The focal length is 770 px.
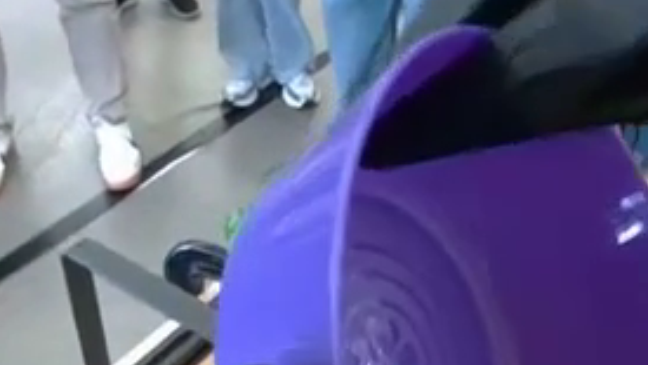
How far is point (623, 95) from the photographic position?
14.8 centimetres

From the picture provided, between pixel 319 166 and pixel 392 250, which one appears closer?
pixel 319 166

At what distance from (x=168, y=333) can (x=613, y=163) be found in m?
0.354

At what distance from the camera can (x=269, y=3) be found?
2.225 m

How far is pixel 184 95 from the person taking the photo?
253.7cm

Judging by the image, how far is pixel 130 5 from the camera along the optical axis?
308.8 centimetres

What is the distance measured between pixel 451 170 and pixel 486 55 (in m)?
0.043

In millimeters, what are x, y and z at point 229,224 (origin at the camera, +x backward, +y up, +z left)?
(-1970, -112, 248)

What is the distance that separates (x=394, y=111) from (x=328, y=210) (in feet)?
0.167

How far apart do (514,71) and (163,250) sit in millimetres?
1798

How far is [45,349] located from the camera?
1.592 m

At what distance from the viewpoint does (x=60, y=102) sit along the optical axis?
8.089ft

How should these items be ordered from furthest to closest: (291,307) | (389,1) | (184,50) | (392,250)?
(184,50) > (389,1) > (392,250) > (291,307)

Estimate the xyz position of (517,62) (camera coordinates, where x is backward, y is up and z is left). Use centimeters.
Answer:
(-14.9, 2.2, -3.5)

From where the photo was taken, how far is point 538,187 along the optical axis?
195mm

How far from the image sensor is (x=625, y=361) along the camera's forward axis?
0.193 meters

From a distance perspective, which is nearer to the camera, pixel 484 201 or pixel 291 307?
pixel 291 307

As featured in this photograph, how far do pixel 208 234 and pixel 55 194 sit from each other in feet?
1.572

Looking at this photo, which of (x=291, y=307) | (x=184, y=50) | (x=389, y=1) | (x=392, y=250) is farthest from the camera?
(x=184, y=50)

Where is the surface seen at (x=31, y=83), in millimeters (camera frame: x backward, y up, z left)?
(-2552, 332, 989)

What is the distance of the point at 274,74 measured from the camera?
2.487m

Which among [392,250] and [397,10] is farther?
[397,10]

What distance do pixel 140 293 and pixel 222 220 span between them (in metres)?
1.682
